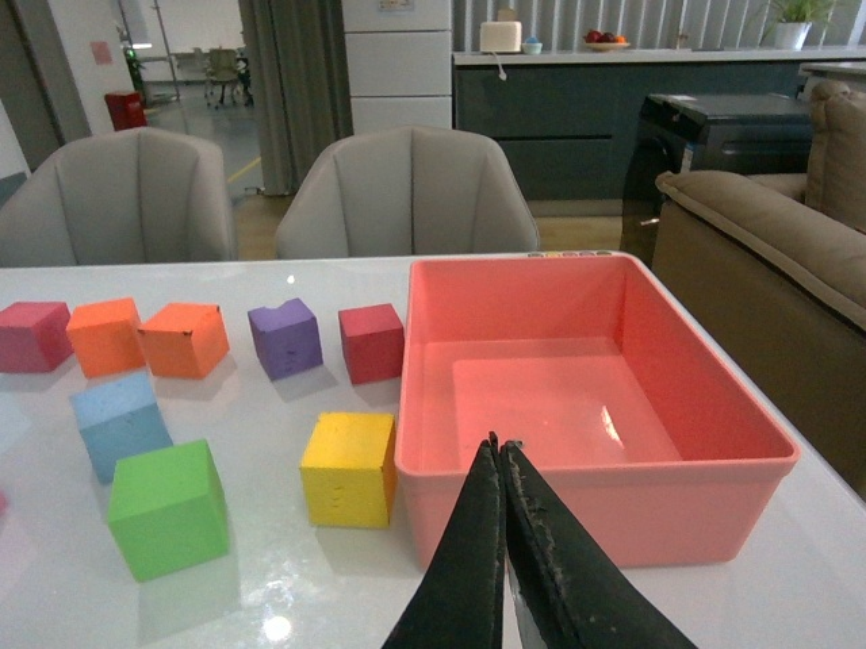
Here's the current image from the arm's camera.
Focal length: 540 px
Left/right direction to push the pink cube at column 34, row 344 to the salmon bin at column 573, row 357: right.
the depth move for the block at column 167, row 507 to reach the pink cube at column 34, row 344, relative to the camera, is farther
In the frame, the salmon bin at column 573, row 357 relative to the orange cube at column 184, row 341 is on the right.
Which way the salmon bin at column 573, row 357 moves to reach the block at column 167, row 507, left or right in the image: left.
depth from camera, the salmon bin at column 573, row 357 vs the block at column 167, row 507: farther
